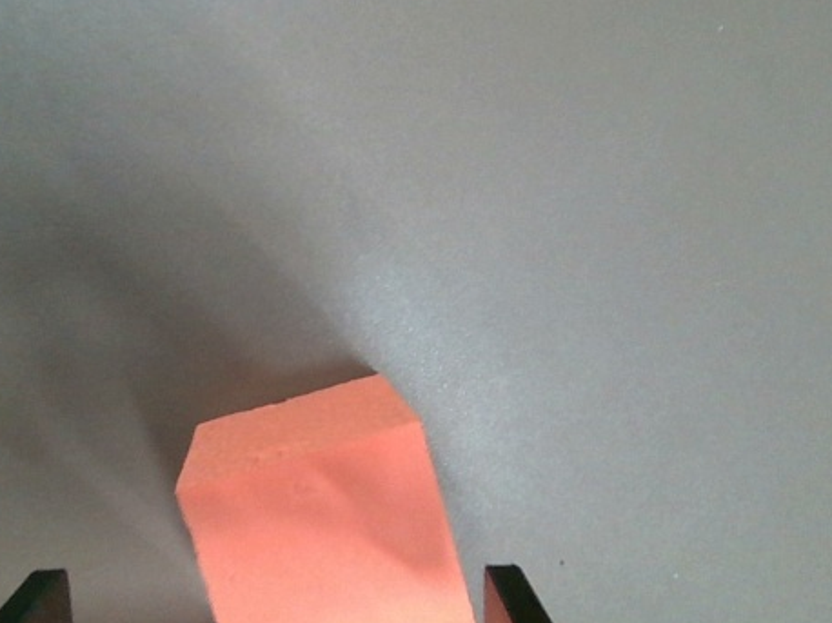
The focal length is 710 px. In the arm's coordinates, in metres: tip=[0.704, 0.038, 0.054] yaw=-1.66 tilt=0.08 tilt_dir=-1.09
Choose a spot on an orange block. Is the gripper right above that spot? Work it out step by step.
Orange block: pixel (311, 502)
Going straight down, the gripper lands at: (279, 578)
Offset right in the picture ~ 0.007 m
Offset up in the picture ~ 0.019 m
Picture right, in the arm's axes = (cos(yaw), sin(yaw)) = (cos(-1.66), sin(-1.66)) = (-0.089, -0.996)
Picture up, in the arm's axes = (-sin(yaw), cos(yaw)) = (0.996, -0.089)
Move = offset right * picture right + offset up * picture up = 0.007 * (-0.089, -0.996) + 0.019 * (0.996, -0.089) = (0.018, -0.009) m
New position = tip + move = (0.704, 0.038) + (0.018, -0.009) = (0.722, 0.029) m
Distance to move = sqrt(0.018**2 + (-0.009)**2) = 0.02012 m
Lined up (within 0.02 m)? 0.02012 >= 0.02, so no
